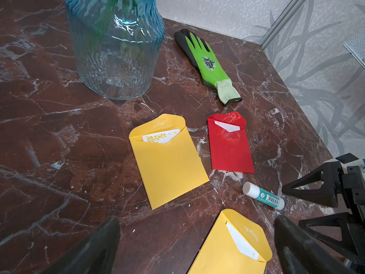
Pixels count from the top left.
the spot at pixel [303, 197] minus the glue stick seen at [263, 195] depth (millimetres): -73
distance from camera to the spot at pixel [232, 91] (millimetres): 414
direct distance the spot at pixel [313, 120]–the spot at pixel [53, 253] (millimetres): 838
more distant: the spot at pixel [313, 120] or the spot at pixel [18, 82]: spot at pixel [313, 120]
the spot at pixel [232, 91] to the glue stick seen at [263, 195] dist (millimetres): 257
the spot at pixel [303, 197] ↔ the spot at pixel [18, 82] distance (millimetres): 435
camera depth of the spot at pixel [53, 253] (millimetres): 177
